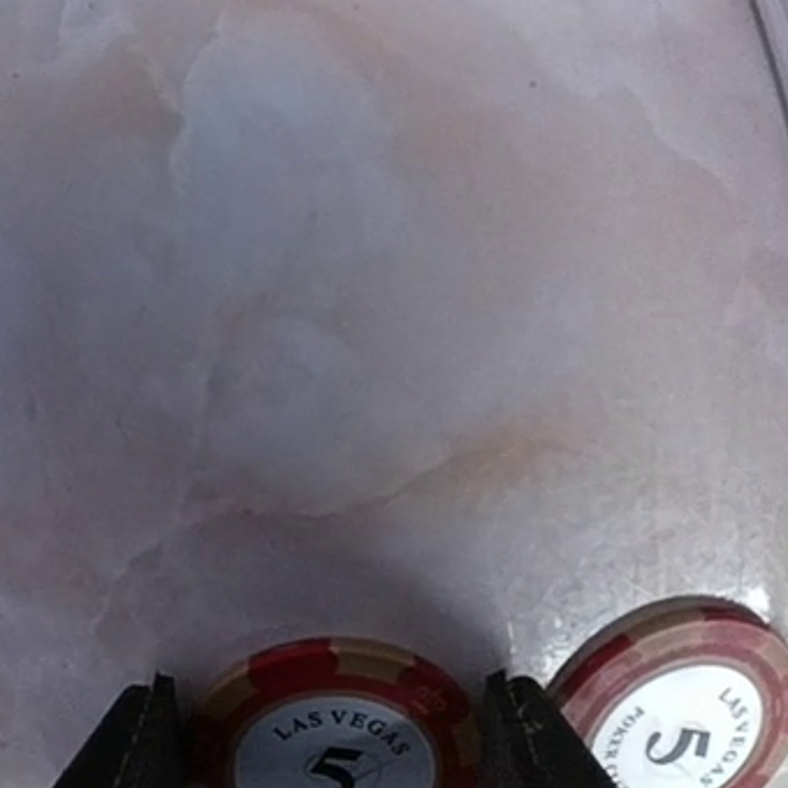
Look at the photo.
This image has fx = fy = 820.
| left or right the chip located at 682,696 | right |
